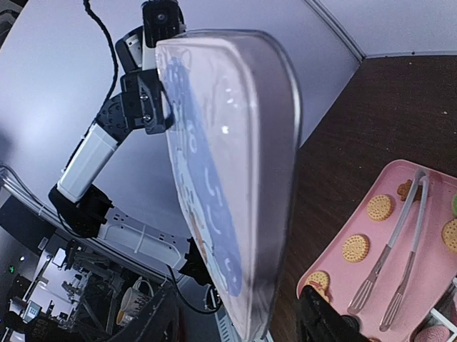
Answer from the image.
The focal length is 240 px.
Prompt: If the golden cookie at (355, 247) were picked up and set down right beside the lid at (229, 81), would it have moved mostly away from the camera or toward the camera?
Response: toward the camera

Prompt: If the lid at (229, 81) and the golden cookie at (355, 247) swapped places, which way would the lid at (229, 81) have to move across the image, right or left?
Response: right

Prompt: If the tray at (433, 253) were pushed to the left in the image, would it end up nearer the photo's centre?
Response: yes

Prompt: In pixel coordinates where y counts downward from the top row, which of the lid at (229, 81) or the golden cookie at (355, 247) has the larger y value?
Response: the golden cookie

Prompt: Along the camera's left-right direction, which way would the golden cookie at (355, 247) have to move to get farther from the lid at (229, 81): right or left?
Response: right

